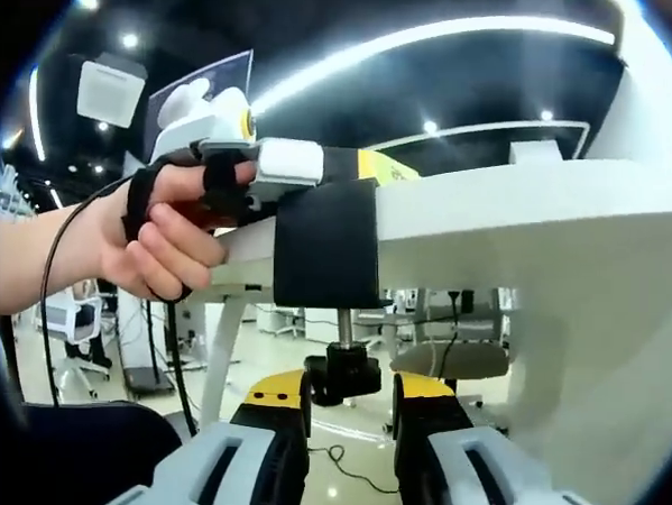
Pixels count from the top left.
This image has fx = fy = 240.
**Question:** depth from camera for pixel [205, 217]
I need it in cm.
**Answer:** Roughly 14.4 centimetres

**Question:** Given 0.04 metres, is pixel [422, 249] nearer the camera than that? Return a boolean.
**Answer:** False

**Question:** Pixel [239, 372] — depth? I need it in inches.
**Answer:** Roughly 71.6 inches

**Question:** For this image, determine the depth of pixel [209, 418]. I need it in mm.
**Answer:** Roughly 491 millimetres

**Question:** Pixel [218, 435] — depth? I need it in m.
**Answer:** Roughly 0.048 metres

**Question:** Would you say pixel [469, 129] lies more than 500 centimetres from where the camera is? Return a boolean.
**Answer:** False

